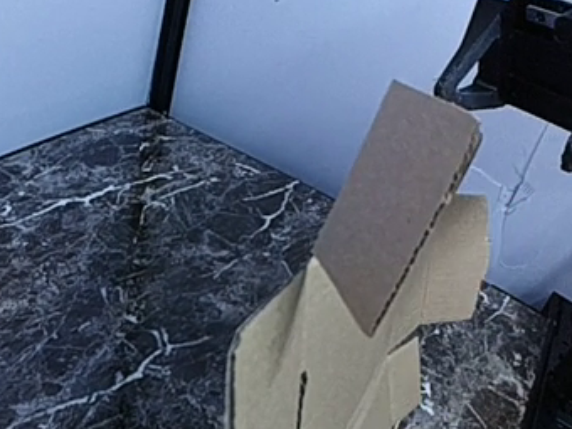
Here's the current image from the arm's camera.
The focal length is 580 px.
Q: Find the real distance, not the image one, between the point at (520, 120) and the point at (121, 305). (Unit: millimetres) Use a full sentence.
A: The distance separating the point at (520, 120) and the point at (121, 305) is roughly 564 millimetres.
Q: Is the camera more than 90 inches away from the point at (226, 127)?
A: no
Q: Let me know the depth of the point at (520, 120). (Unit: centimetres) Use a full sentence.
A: The depth of the point at (520, 120) is 74.1 centimetres.
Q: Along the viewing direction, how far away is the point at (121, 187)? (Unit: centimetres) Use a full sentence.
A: The camera sees the point at (121, 187) at a depth of 71.4 centimetres.
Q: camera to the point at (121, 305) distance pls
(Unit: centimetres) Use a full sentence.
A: From the viewpoint of this photo, the point at (121, 305) is 53.7 centimetres away.
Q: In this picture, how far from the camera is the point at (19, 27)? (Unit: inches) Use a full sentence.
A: Looking through the camera, the point at (19, 27) is about 26.2 inches away.
